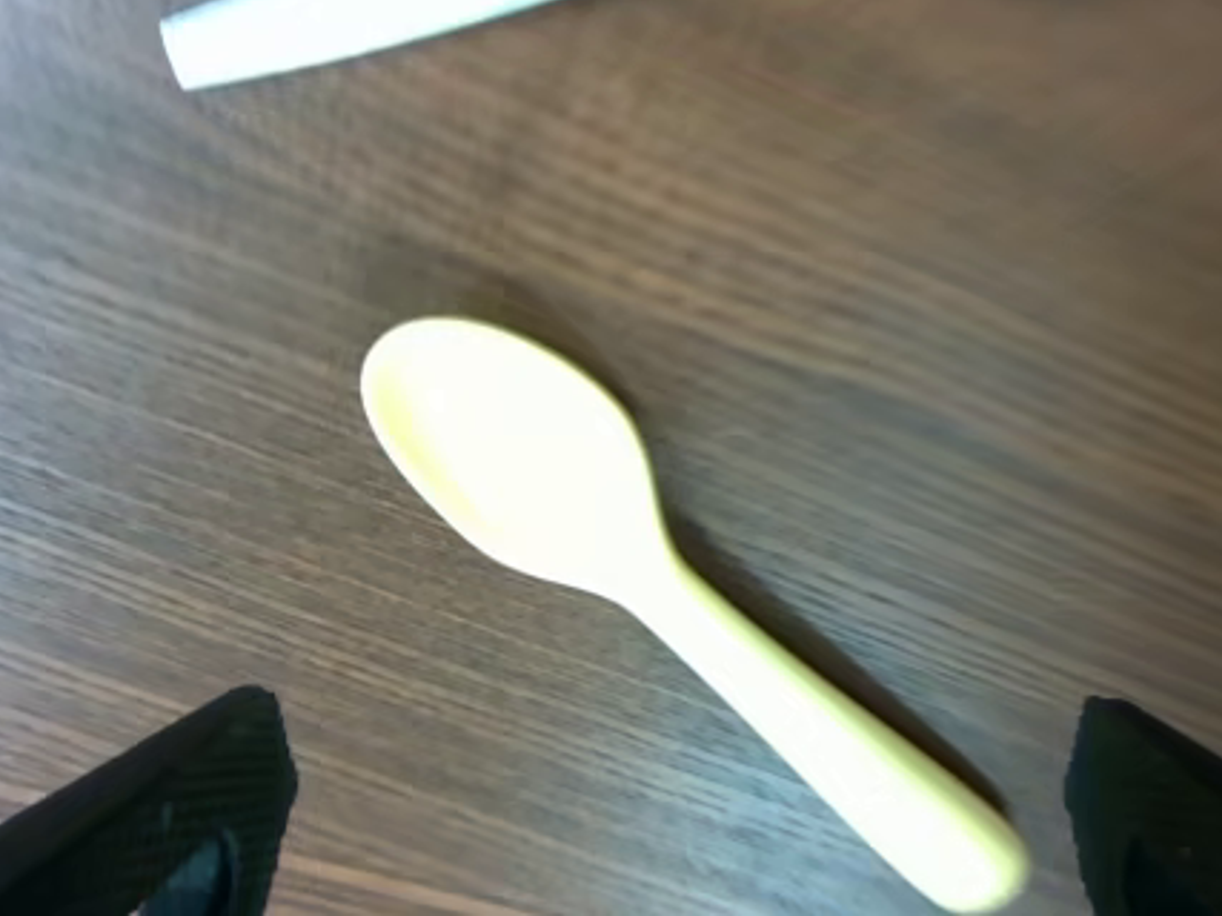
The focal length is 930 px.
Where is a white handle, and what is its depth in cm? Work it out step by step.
Pixel: (945, 840)
Edge pixels: (799, 773), (856, 708)
Span in the image = sqrt((856 - 799)**2 + (773 - 708)**2) = 86 px
Real span ~ 1.6 cm
Depth = focal length * real span / span in the image = 930 * 1.6 / 86 = 17.3 cm
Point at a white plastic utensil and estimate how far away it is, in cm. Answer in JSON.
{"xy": [510, 442], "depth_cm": 14.6}
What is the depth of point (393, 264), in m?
0.146
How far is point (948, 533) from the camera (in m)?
0.167
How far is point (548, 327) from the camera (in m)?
0.151
